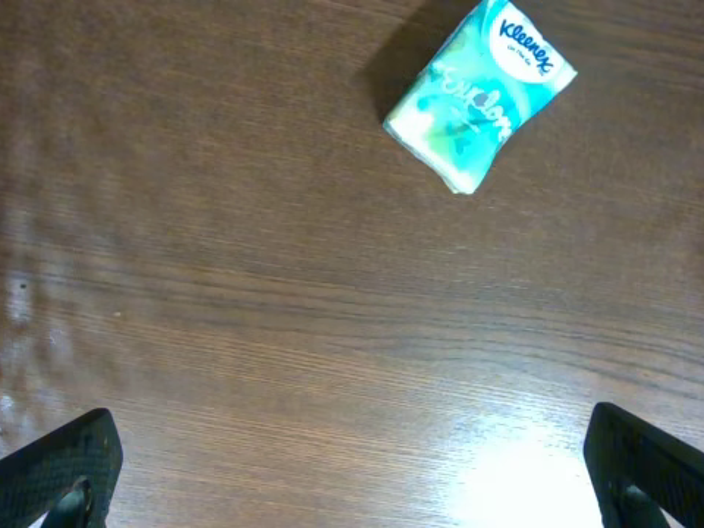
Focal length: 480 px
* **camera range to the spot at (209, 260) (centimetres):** 25.5
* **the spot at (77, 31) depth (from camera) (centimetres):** 22.8
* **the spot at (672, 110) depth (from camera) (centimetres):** 24.2
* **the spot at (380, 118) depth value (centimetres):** 24.0
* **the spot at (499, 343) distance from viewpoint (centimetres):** 27.0
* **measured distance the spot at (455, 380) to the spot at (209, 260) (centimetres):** 15.4
